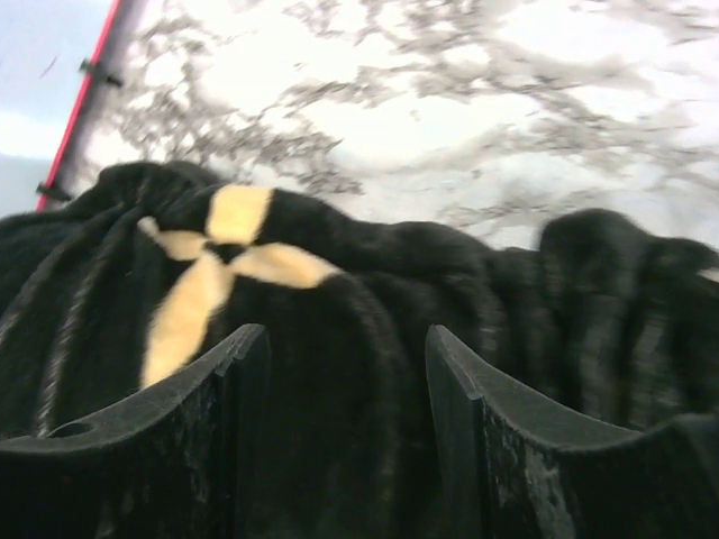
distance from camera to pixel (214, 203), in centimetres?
27 centimetres
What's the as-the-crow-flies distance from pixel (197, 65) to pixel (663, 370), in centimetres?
54 centimetres
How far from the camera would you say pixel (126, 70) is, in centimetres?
58 centimetres
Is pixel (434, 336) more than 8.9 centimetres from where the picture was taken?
yes
